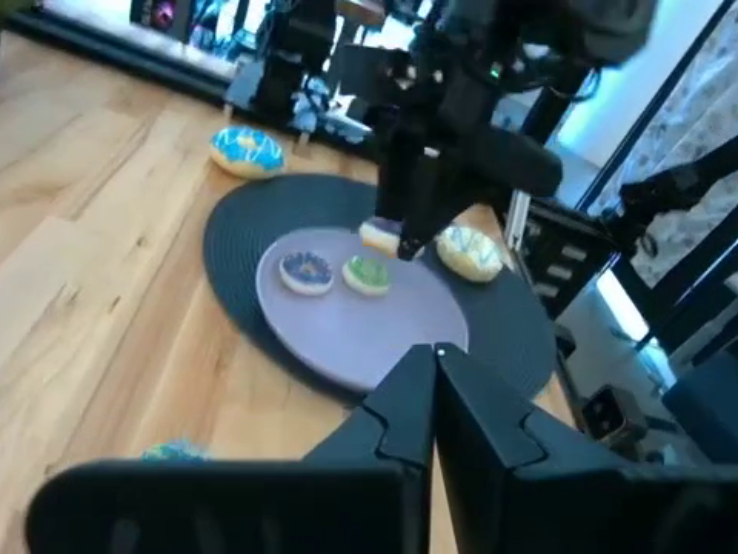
Tell me the distance from the viewpoint to the surface at (257, 411).
353 mm.
Tell me the distance from the camera to the surface at (196, 225).
483 mm.
Quick one: depth of the surface at (489, 160)?
284 mm.
Find the depth of the surface at (572, 354).
570 mm.
